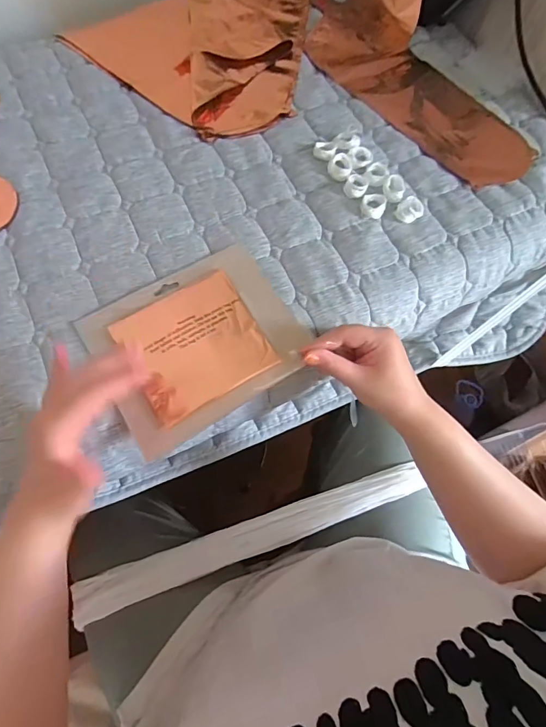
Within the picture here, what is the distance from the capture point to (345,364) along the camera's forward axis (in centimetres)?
39.0

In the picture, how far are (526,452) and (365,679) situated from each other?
1.990 ft

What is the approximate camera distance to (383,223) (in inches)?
18.97

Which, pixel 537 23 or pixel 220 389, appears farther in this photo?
pixel 537 23

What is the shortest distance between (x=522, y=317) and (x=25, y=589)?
28.31 inches

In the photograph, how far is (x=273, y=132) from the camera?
52.5 centimetres

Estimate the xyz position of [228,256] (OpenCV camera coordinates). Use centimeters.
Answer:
(-4.9, -11.7, 45.4)

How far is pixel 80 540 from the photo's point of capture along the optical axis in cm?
59.1

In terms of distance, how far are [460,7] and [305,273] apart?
0.454 meters

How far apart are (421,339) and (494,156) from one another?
0.869 feet

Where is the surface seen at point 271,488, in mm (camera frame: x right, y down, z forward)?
(-4, 327, 1082)

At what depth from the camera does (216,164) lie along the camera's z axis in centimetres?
50.8

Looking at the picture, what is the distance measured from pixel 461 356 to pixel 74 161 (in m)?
0.609

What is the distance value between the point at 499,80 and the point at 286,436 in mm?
842

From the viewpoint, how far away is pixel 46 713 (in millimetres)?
314

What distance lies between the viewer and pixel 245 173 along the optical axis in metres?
0.505

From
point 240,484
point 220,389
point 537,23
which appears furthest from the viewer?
point 240,484

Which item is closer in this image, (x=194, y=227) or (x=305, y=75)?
(x=194, y=227)

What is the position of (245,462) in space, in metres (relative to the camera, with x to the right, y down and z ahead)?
(-0.072, 0.255, 1.064)

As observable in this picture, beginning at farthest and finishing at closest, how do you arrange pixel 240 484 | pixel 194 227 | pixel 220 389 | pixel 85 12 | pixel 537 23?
pixel 240 484, pixel 85 12, pixel 537 23, pixel 194 227, pixel 220 389

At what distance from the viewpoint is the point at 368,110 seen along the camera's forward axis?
1.809ft

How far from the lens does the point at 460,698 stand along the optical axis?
0.232 metres
